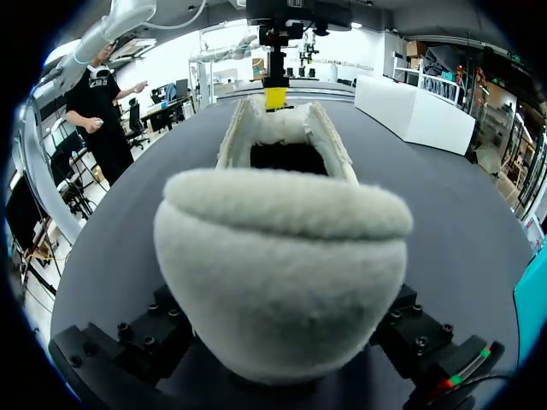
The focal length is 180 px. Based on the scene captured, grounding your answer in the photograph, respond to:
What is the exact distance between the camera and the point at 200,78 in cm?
139.7

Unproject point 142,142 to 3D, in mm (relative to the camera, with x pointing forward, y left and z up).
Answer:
(2858, 3247, 1535)

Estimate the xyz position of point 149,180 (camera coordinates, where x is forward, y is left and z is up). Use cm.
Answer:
(24.5, 24.1, 5.2)

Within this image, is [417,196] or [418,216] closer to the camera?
[418,216]

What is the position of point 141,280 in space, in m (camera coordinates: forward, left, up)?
(0.121, 0.140, -0.068)

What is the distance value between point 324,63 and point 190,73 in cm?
279.2

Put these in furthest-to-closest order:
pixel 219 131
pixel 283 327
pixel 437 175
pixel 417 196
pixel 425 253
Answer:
pixel 219 131
pixel 437 175
pixel 417 196
pixel 425 253
pixel 283 327

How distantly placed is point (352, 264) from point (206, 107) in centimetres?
94.0

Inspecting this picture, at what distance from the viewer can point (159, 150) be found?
13.52 inches

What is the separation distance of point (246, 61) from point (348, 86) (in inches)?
115.11

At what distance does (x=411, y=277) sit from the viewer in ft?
0.406

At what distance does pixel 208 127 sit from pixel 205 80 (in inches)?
68.06

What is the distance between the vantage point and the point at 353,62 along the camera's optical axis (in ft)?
8.584

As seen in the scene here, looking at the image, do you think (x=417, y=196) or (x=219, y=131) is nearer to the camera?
(x=417, y=196)

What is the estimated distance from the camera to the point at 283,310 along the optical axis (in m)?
0.044

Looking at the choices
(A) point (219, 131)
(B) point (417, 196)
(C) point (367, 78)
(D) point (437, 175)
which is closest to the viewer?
(B) point (417, 196)

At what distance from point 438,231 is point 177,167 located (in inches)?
15.77

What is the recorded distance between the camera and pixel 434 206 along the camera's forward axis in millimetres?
187

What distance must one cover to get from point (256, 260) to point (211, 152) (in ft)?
1.007

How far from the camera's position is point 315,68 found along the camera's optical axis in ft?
9.271

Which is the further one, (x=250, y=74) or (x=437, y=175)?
(x=250, y=74)

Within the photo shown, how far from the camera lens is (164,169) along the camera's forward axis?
0.268 m

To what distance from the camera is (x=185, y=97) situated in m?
1.608
